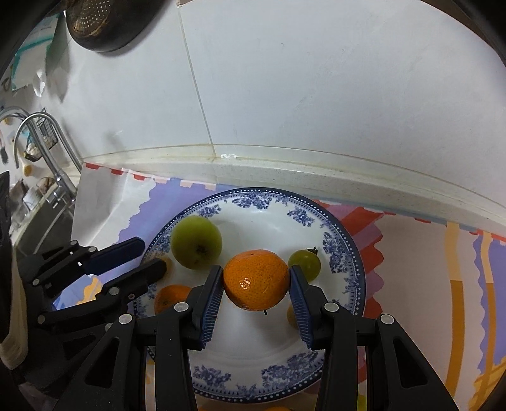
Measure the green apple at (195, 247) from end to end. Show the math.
Physical size ≈ 5.0 cm
Edge pixels: (194, 270), (197, 215)
Size in pixels = √((197 − 194)² + (270 − 215)²) = 55 px
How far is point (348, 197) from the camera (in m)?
0.198
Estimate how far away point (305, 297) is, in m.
0.082
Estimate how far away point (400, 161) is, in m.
0.155
